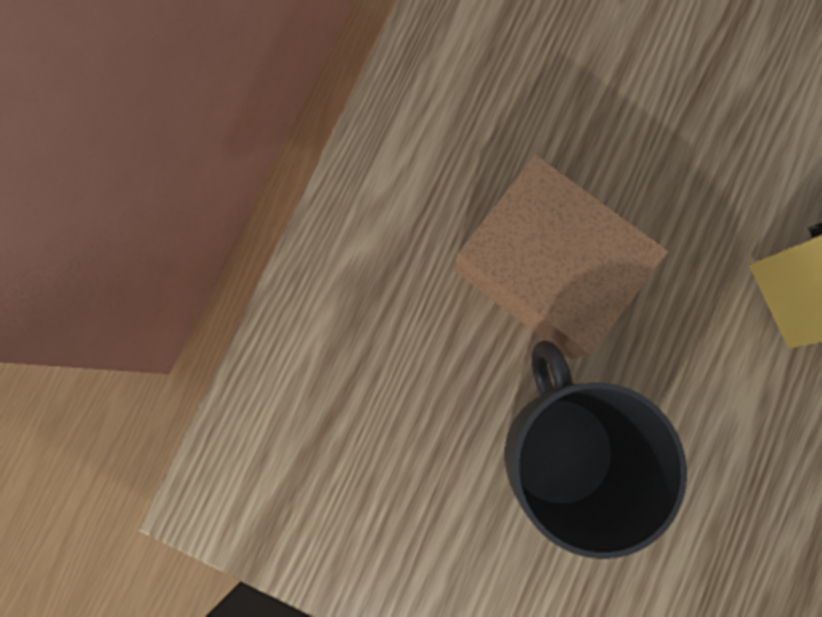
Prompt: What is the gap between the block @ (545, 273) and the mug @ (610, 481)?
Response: 10 mm

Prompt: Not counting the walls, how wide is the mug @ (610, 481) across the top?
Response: 83 mm

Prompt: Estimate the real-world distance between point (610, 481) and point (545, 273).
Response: 144 mm

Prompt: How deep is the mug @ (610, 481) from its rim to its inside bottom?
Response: 102 mm

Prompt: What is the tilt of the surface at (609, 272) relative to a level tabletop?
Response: 0°

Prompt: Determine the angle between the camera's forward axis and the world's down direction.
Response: 7°

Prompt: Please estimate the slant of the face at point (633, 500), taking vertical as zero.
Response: 4°

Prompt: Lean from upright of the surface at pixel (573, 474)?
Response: 90°

